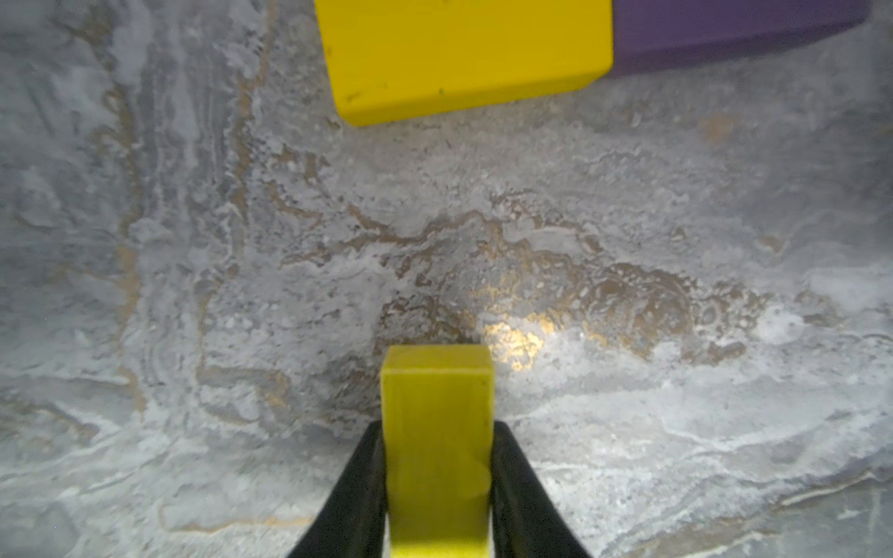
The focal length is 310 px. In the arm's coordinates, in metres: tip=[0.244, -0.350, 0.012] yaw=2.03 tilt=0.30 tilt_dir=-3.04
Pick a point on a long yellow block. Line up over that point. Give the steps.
Long yellow block: at (437, 387)
Spot straight below the gripper: (440, 441)
Error right in the image ≈ -0.002 m
Error up in the image ≈ 0.025 m
Image right, in the arm's axes = (cos(yaw), sin(yaw)) = (cos(2.03), sin(2.03)) = (-0.443, 0.896)
Image up, in the arm's axes = (-sin(yaw), cos(yaw)) = (-0.896, -0.443)
Move = error right × image right + error up × image up = -0.002 × (-0.443, 0.896) + 0.025 × (-0.896, -0.443) = (-0.022, -0.013) m
New position = tip + move = (0.244, -0.350) + (-0.022, -0.013) = (0.222, -0.363) m
Length of the move = √((-0.022)² + (-0.013)²) = 0.026 m
Lined up to begin with (within 0.02 m)? 0.026 ≥ 0.02, so no
